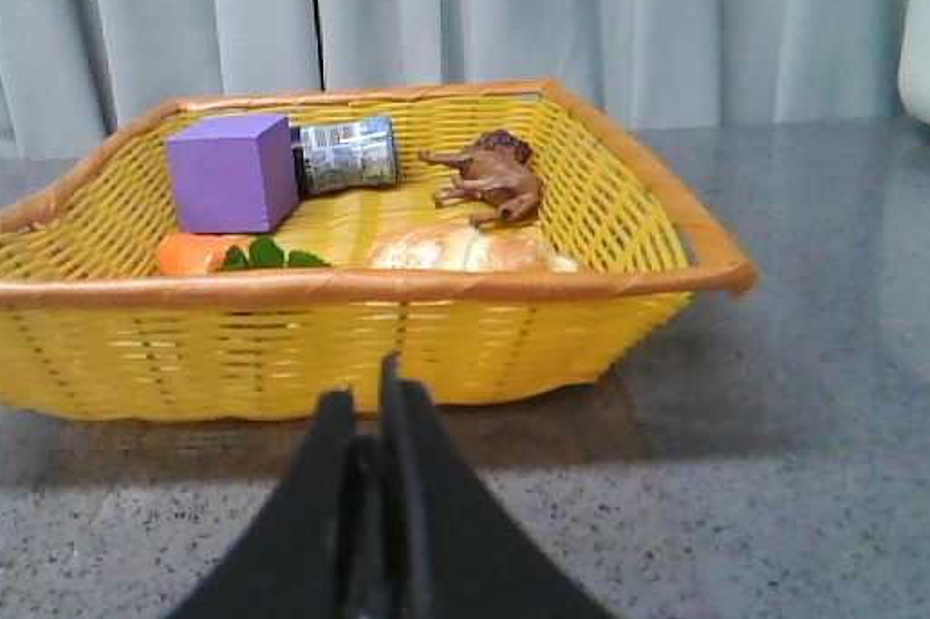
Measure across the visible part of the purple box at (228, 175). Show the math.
Actual size ≈ 7.7 cm
Edges: (171, 183), (293, 167)
Size in the image = √((293 − 171)² + (183 − 167)²) = 123 px
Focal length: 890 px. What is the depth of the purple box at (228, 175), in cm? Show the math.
Distance = focal length × actual size / size in the image = 890 × 7.7 / 123 = 55.7 cm
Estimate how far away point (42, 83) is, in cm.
78.7
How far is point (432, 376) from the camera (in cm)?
30.0
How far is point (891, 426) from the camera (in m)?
0.313
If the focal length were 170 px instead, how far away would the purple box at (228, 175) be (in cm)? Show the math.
Distance = focal length × actual size / size in the image = 170 × 7.7 / 123 = 10.6 cm
